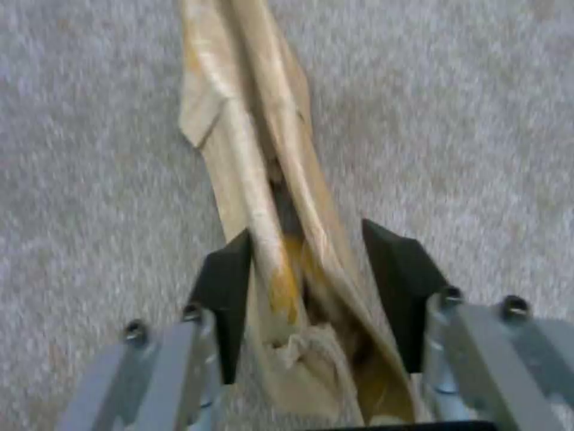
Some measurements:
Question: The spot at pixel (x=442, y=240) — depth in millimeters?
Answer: 188 millimeters.

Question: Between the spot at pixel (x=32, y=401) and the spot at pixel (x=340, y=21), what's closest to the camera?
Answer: The spot at pixel (x=32, y=401).

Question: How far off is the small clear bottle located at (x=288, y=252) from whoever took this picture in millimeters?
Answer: This photo doesn't show any small clear bottle.

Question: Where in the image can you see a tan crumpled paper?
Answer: (x=269, y=197)

